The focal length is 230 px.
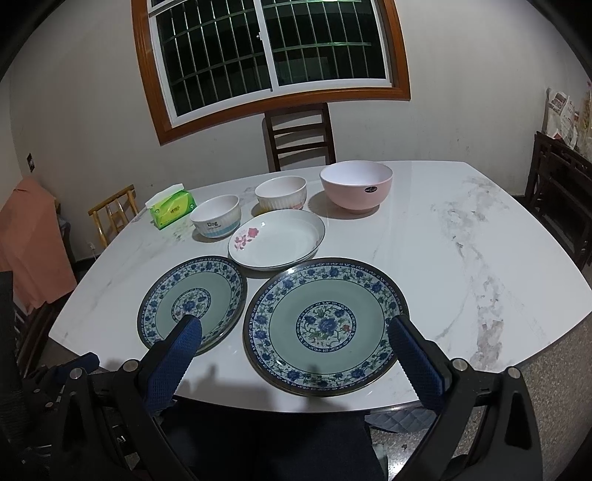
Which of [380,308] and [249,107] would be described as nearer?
[380,308]

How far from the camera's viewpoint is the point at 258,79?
1091 millimetres

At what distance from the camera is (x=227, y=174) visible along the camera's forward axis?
1.294 meters

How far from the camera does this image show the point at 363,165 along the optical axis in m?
0.475

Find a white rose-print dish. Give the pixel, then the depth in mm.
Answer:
(276, 239), 430 mm

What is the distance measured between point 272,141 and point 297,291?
104.3 centimetres

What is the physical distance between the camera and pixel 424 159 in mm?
1205

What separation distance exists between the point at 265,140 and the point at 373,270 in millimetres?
1132

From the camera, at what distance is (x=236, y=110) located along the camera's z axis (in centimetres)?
105.2

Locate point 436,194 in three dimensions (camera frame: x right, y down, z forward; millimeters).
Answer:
(353, -143, 477)

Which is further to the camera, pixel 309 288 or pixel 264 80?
pixel 264 80

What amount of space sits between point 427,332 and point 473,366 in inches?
3.04

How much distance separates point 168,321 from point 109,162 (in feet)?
5.360

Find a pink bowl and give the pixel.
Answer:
[355, 185]

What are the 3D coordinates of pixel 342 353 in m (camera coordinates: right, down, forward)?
(0.052, 0.113, 0.230)

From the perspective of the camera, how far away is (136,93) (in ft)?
2.960

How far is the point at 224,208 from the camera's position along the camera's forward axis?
1.661 ft

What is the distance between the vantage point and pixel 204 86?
1.110 meters

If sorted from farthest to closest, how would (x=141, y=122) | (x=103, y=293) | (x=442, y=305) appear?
(x=141, y=122)
(x=103, y=293)
(x=442, y=305)
